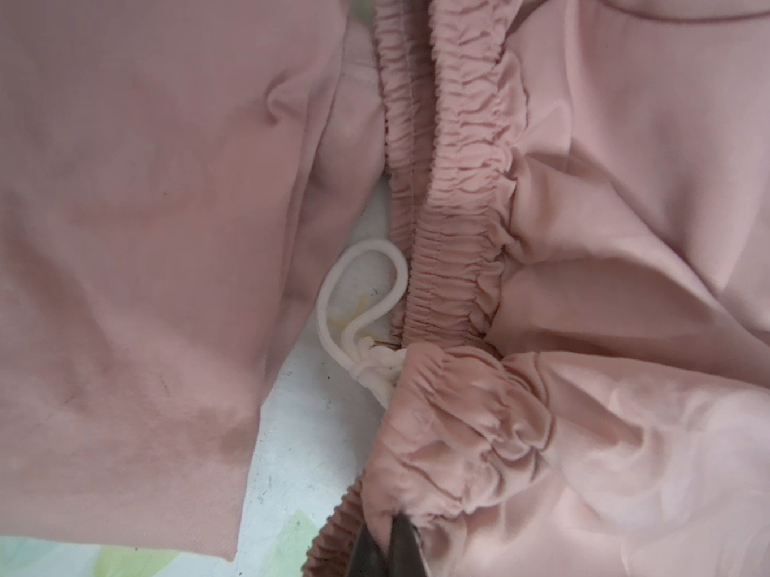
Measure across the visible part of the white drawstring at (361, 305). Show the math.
Actual span ≈ 5.7 cm
Opposite edges: (358, 382), (364, 241)
Span in pixels = √((364 - 358)² + (382 - 241)²) = 141 px
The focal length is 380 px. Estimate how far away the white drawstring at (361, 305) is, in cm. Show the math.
Depth = focal length × actual span / span in pixels = 380 × 5.7 / 141 = 15.4 cm
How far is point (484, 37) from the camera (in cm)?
12.6
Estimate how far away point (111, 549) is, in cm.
15.9
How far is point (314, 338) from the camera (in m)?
0.16
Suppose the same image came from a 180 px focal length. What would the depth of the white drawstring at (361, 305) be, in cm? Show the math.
Depth = focal length × actual span / span in pixels = 180 × 5.7 / 141 = 7.3 cm
